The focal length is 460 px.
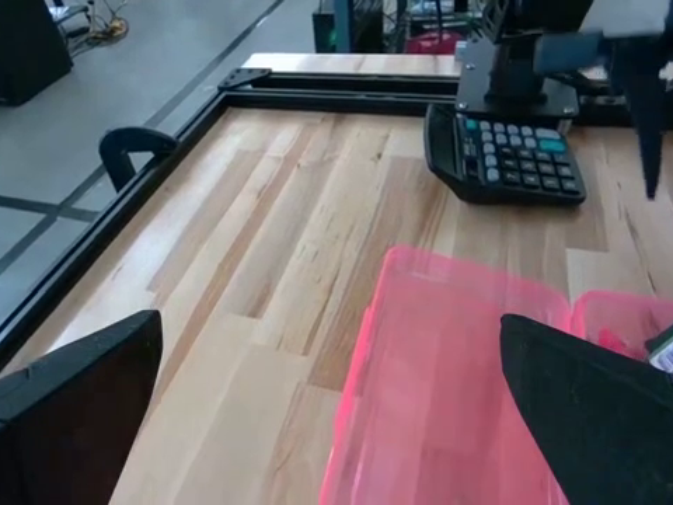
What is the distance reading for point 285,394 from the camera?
0.300 m

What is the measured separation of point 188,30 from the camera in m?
3.441

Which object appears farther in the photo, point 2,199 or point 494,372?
point 2,199

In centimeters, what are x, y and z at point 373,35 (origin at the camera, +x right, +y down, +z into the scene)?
(16.0, -95.8, 202.8)

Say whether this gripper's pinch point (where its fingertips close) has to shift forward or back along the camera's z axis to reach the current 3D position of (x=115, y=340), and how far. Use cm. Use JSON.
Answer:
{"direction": "back", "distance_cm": 2.8}

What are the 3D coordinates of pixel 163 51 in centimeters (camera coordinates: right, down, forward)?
(-125.0, -145.1, 317.5)

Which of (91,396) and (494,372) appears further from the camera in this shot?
(494,372)

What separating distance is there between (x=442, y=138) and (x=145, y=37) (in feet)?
12.181

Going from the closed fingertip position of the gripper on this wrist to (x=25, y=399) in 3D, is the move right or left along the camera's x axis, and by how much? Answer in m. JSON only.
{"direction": "left", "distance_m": 0.044}

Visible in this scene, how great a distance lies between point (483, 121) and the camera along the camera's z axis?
0.495 m

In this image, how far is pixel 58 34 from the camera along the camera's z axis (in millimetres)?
2907

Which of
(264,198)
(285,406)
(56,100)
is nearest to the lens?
(285,406)

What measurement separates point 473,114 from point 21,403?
51.0 cm

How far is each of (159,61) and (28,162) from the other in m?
1.242

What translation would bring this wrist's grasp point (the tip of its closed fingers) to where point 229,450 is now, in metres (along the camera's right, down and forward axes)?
(-0.068, 0.103, 0.165)

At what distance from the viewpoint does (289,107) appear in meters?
0.585

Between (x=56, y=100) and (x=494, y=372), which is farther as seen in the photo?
(x=56, y=100)

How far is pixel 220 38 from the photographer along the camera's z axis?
3.263 m

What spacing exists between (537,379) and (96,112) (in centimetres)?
299.8

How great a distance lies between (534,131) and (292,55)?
0.393 m

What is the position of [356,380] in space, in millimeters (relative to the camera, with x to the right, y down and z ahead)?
(13, 86, 305)

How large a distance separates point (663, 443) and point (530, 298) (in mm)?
292

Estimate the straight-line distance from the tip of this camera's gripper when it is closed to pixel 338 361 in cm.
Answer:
21.3

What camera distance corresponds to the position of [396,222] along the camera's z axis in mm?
415

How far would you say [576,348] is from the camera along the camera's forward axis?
3.50 inches

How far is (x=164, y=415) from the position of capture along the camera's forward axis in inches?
11.53

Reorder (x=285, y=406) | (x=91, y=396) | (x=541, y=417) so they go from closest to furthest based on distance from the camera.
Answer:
(x=91, y=396)
(x=541, y=417)
(x=285, y=406)
